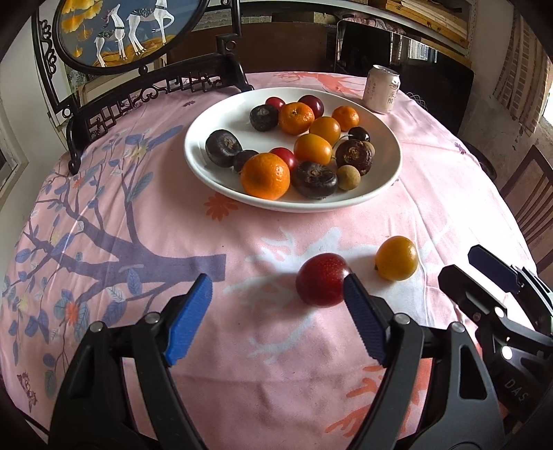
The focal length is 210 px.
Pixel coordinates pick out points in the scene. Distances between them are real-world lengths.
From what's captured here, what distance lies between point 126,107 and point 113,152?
0.387ft

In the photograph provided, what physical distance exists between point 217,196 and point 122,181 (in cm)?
15.0

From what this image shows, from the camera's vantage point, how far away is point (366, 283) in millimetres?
154

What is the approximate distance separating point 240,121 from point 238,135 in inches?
1.44

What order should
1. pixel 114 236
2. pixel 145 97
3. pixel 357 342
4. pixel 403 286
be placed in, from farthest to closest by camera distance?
pixel 145 97 → pixel 114 236 → pixel 403 286 → pixel 357 342

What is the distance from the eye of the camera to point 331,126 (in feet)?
0.734

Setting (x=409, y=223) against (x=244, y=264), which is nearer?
(x=244, y=264)

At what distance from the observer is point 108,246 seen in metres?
0.168

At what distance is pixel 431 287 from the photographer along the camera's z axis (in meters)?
0.147

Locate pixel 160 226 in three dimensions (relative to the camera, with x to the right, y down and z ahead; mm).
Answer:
(-111, 7, 182)

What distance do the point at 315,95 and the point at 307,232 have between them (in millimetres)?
244

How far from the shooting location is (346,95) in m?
0.379

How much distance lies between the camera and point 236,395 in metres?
0.105

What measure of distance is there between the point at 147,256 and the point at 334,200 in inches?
7.02

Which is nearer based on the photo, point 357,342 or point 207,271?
point 357,342

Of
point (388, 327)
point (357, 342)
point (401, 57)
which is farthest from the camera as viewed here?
point (401, 57)

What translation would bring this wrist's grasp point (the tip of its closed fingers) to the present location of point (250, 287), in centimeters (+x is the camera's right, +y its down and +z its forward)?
(-2.0, 1.6, 2.3)

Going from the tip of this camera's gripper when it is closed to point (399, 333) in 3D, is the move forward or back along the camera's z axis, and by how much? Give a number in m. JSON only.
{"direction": "back", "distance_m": 0.068}

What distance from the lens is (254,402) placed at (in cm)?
10.3

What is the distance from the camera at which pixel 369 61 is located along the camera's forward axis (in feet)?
6.240

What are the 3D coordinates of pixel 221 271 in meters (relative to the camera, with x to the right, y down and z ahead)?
(-0.043, 0.041, 0.160)

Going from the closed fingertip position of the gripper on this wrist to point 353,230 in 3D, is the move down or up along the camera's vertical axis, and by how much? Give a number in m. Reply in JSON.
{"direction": "up", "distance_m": 0.025}

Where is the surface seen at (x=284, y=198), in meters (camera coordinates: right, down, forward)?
(0.007, -0.019, 0.190)

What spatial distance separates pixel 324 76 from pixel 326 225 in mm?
475

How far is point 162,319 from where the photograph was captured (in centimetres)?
7.1

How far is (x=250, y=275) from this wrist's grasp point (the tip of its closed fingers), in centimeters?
3.6

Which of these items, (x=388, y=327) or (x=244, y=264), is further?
(x=244, y=264)
